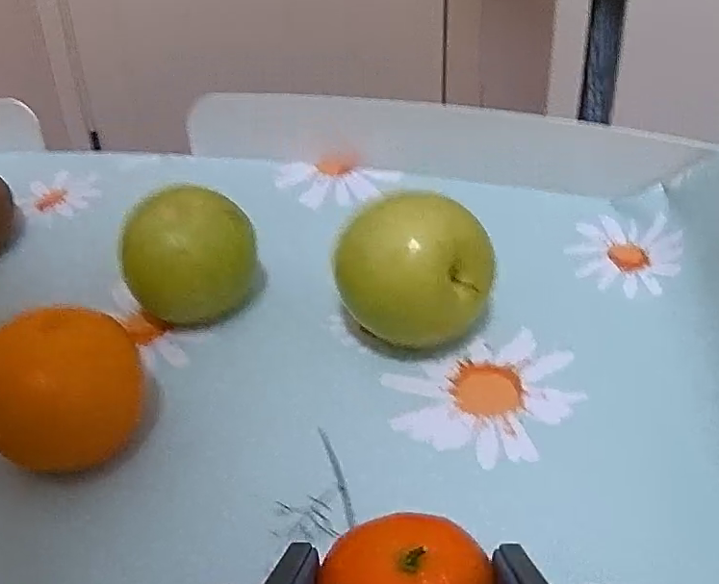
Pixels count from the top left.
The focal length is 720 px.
The camera is separated from the point at x=530, y=353 by 0.25 m.
The distance from the camera to the point at x=689, y=424 comes out to 0.22 m.
The scene depth at the point at x=418, y=34 is 1.18 m.
Between the point at x=226, y=403 and the point at x=130, y=540, the greater distance from the camera belongs to the point at x=226, y=403.
From the viewpoint of this photo, the point at x=670, y=211 is 0.30 m away.
Measured in 3D, the distance from the point at x=530, y=353 to the point at x=130, y=540 is 0.15 m.
A string stretched from the point at x=670, y=211 to the point at x=689, y=424 would measure 0.12 m.
The point at x=438, y=430 is at a depth of 0.23 m.
